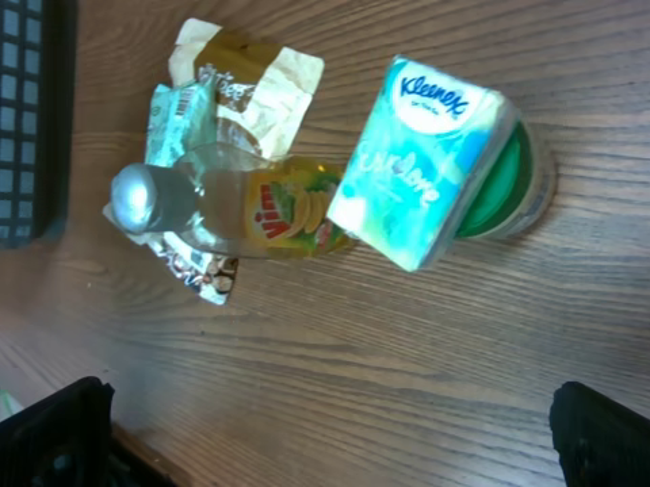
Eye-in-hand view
Question: How far forward is the brown snack bag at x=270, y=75, measured from the fingertips along where the gripper points?
Answer: 11.7 in.

Question: lateral offset of the brown snack bag from the end effector's fingertips.
Answer: Left: 2.3 in.

Question: Estimate the vertical offset, in the gripper's frame, from the end-effector axis to the brown snack bag.
Answer: Up: 1.9 in.

Question: How far above or below the gripper's pointing line is the green-lidded jar in the wrist camera image?
Answer: Up: 0.3 in.

Question: How far is the green-lidded jar in front of your fingers, counting only the gripper's forward direction?
Answer: 4.1 in.

Question: In the left-right direction, how far is the green-lidded jar from the fingers?
Answer: Right: 2.8 in.

